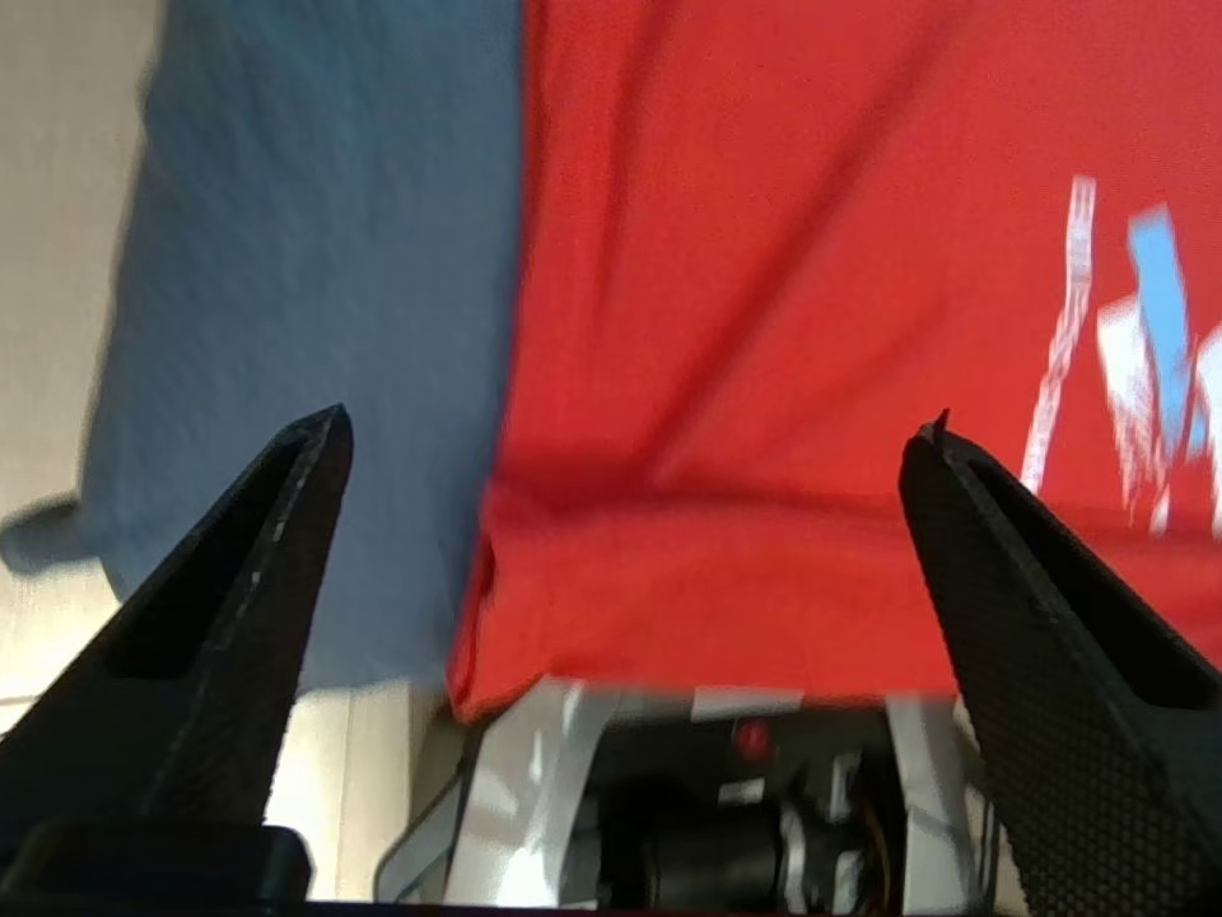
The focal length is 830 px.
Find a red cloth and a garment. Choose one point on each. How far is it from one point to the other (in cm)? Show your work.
Red cloth: pixel (896, 212), depth ~ 27.3 cm
Garment: pixel (313, 291), depth ~ 24.3 cm
Gap across the image ~ 18.6 cm
Depth gap = 27.3 - 24.3 = 3.0 cm
Straight-line distance = sqrt(gap across the image**2 + depth gap**2) = sqrt(18.6**2 + 3.0**2) = 18.8 cm
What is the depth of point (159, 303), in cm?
25.3
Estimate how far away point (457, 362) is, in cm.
25.0
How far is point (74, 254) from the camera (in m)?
0.727
